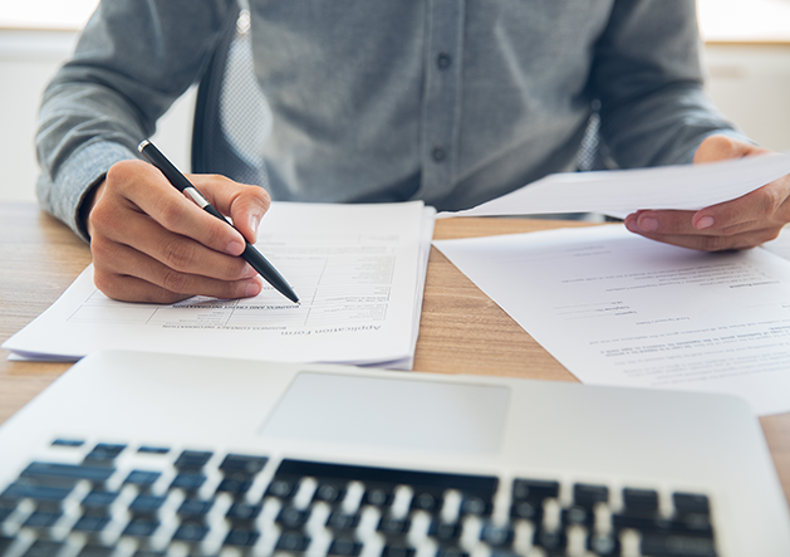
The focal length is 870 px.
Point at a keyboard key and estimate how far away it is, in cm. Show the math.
Location: (391, 477)
Edge pixels: (280, 467), (496, 487)
Apparent size = sqrt((496 - 280)**2 + (487 - 467)**2) = 217 px
Real size ~ 8.6 cm
Depth = focal length * real size / apparent size = 870 * 8.6 / 217 = 34.5 cm
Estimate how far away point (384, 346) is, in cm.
45.0
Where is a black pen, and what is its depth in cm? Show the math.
Location: (211, 210)
Edge pixels: (142, 142), (298, 302)
Apparent size = sqrt((298 - 142)**2 + (302 - 142)**2) = 223 px
Real size ~ 13.3 cm
Depth = focal length * real size / apparent size = 870 * 13.3 / 223 = 51.9 cm
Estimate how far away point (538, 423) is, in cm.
37.8
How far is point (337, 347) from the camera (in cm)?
45.0
